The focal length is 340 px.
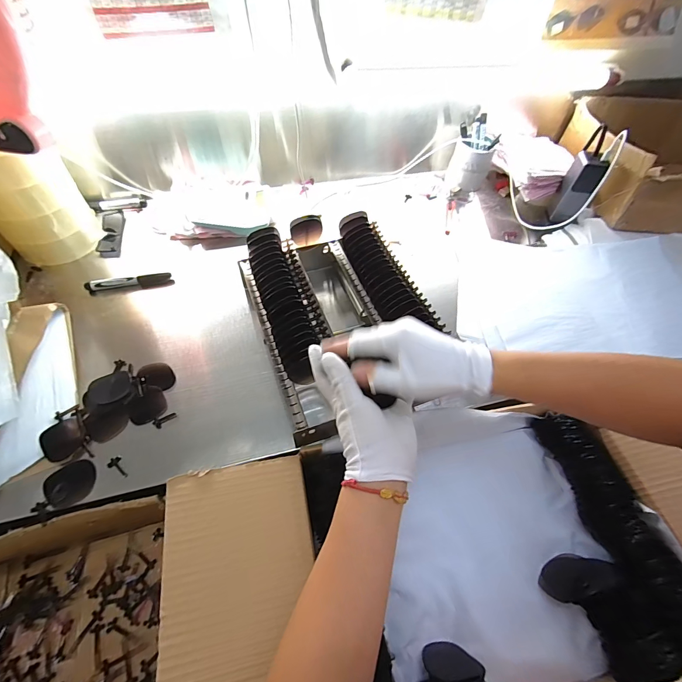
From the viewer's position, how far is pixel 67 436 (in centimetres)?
43.4

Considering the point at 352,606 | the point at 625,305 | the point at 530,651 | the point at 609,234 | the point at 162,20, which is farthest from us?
the point at 609,234

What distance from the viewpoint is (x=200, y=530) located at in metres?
0.337

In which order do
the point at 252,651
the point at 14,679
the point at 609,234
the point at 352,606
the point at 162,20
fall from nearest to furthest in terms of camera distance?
the point at 352,606
the point at 252,651
the point at 14,679
the point at 162,20
the point at 609,234

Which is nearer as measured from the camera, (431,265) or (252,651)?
(252,651)

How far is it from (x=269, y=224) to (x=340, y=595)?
0.617 meters

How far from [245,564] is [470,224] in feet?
2.871

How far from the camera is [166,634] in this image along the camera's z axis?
297 millimetres

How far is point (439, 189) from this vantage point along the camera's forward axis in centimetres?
79.2

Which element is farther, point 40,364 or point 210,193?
point 210,193

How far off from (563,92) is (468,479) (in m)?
0.921

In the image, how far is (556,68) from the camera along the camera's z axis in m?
0.810

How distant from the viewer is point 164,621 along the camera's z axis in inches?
11.92

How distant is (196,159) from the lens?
0.761m

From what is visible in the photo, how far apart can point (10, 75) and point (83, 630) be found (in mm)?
682

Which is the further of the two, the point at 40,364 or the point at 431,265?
the point at 431,265

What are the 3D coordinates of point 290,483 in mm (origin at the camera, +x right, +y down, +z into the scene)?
(-57, 164, 382)

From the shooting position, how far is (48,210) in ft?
1.848

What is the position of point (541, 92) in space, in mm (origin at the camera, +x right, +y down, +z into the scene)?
(490, -602, 844)

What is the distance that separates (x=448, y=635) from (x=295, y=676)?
0.715ft

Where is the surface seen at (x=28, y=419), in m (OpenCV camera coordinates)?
(-0.400, 0.102, 0.432)

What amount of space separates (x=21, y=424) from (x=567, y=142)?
1.177 metres

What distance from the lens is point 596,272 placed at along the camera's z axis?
2.112 feet
